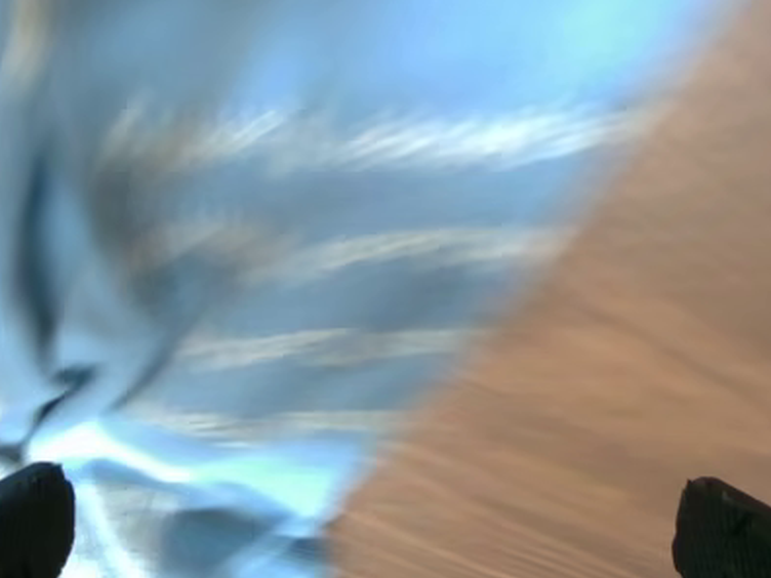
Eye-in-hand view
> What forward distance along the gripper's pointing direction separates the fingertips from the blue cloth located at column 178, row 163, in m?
0.064 m
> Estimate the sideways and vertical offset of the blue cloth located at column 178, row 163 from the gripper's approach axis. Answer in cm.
left by 4.3 cm / up by 3.3 cm
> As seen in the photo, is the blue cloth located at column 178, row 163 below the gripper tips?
no
